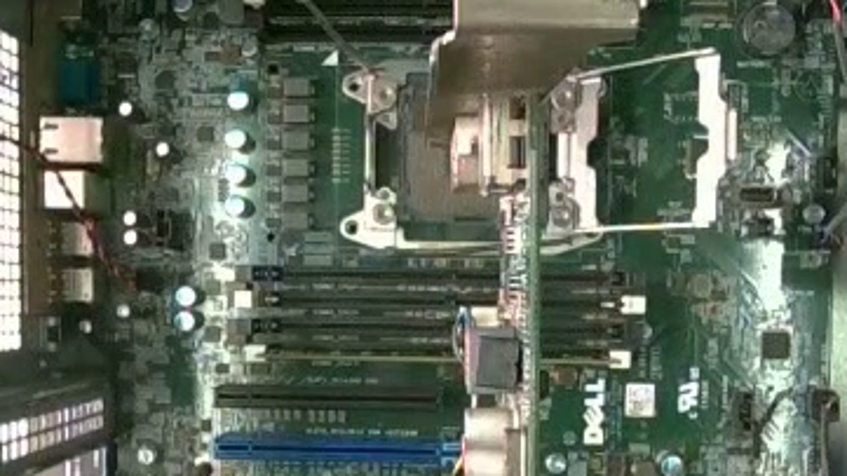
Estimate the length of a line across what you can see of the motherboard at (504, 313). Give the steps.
Physical size ≈ 29.7 cm
Edge pixels: (76, 313), (829, 313)
Apparent size = 829 − 76 = 753 px
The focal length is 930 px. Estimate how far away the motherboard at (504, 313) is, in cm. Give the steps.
Depth = focal length × physical size / apparent size = 930 × 29.7 / 753 = 36.7 cm
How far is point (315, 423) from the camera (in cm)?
36.9
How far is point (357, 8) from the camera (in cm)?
36.0
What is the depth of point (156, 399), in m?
0.372
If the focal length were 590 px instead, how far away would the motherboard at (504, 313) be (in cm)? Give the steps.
Depth = focal length × physical size / apparent size = 590 × 29.7 / 753 = 23.3 cm
